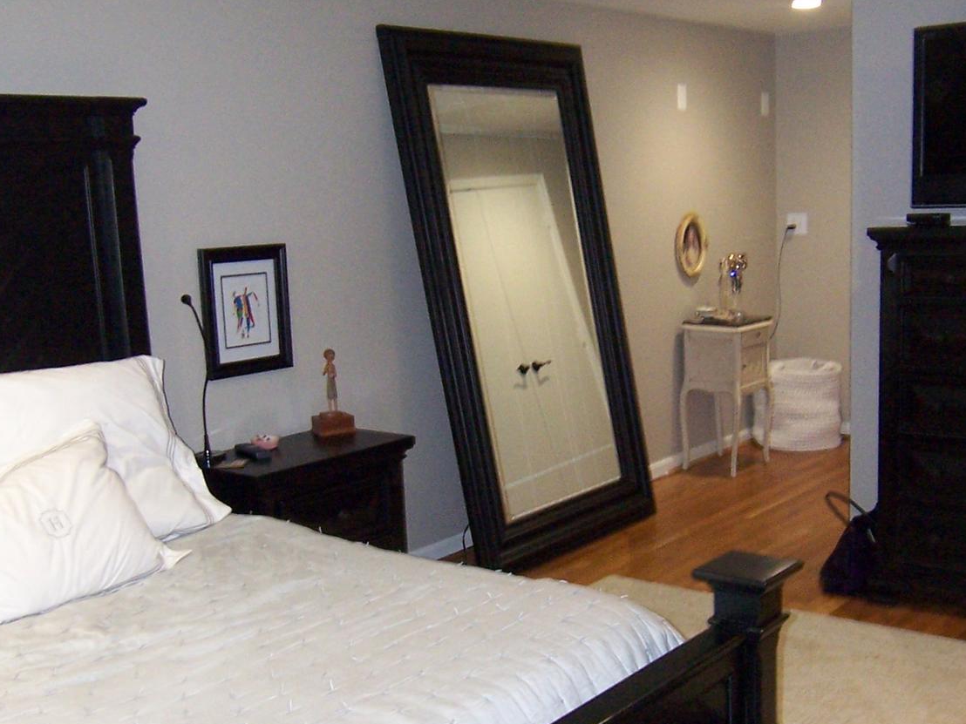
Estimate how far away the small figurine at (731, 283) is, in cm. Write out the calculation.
Edge pixels: (735, 252), (728, 321)
Actual size ≈ 38.0 cm
Apparent size = √((735 - 728)² + (321 - 252)²) = 69 px
Focal length ≈ 1190 px
Depth = focal length × actual size / apparent size = 1190 × 38.0 / 69 = 655.4 cm
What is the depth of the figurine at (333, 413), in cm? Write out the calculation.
Edge pixels: (324, 351), (339, 437)
Actual size ≈ 33.5 cm
Apparent size = √((339 - 324)² + (437 - 351)²) = 87 px
Depth = focal length × actual size / apparent size = 1190 × 33.5 / 87 = 458.2 cm
